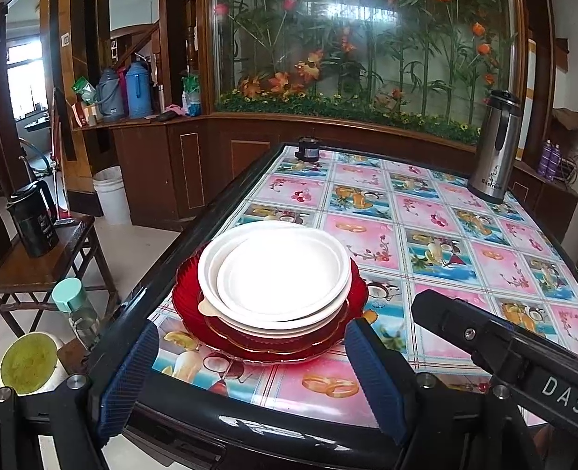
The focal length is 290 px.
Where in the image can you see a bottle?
(76, 307)

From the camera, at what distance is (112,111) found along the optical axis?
4.810 feet

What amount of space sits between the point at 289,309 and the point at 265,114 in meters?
1.41

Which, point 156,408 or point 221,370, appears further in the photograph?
point 221,370

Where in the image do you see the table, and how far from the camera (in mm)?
[429,228], 510 mm

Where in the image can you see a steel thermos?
[494, 148]

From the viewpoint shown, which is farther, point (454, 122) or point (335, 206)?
point (454, 122)

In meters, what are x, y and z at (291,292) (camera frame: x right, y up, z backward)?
(0.003, -0.056, -0.276)

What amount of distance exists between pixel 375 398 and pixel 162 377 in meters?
0.23

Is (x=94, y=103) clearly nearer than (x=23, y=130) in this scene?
Yes

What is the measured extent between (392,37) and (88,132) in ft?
6.82

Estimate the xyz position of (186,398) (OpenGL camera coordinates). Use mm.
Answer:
(-90, -150, -221)

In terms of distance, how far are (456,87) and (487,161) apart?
980 millimetres

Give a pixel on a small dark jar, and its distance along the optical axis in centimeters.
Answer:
[308,149], 75.8 centimeters

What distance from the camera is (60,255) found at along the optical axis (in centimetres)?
76.7

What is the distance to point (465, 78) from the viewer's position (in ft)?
4.00

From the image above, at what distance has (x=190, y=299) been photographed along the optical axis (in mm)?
279

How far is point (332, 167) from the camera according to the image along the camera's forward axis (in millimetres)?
750

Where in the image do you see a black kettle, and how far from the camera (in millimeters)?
(32, 223), 703 millimeters

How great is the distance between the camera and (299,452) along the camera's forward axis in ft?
0.62

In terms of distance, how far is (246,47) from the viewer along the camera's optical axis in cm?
133.6

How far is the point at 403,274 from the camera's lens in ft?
1.29
